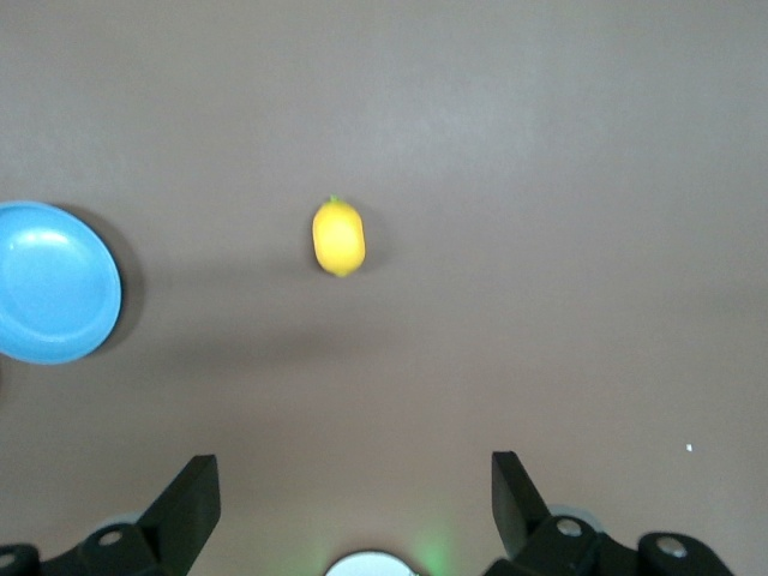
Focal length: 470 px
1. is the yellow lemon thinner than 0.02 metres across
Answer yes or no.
No.
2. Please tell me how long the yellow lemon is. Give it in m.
0.093
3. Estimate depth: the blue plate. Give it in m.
0.567
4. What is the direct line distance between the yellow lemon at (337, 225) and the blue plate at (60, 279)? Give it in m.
0.355
